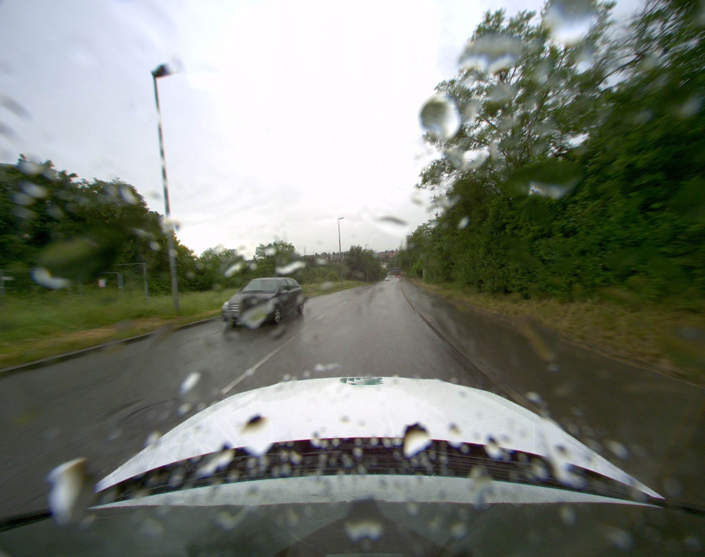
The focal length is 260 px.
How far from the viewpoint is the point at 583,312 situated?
5.93 meters

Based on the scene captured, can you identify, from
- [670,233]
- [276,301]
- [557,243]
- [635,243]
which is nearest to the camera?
[670,233]

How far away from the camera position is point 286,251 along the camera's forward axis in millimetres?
61727

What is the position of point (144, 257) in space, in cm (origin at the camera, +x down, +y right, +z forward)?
(-154, -1740, 2152)

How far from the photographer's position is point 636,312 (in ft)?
16.0

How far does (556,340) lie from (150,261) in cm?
2835

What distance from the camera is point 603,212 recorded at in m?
5.92

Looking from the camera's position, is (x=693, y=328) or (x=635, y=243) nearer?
(x=693, y=328)

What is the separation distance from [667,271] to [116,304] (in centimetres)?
1385

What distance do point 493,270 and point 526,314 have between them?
3.22 meters

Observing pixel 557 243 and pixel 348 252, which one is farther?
pixel 348 252

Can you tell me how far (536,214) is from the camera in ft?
26.7

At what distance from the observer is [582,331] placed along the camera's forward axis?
210 inches

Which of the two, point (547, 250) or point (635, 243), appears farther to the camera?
point (547, 250)

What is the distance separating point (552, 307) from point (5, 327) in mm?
12367

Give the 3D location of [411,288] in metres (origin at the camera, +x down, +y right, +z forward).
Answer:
(1.24, 6.09, 29.68)

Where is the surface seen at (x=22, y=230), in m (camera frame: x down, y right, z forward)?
(-2.91, -21.45, 16.87)

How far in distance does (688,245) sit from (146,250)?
93.9 feet

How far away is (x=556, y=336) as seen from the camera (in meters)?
5.73

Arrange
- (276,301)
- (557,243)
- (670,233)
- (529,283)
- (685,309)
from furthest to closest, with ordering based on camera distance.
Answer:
(276,301), (529,283), (557,243), (670,233), (685,309)

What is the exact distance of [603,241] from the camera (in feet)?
19.0

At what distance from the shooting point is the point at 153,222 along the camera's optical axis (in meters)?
23.1

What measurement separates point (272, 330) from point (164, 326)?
9.85 ft
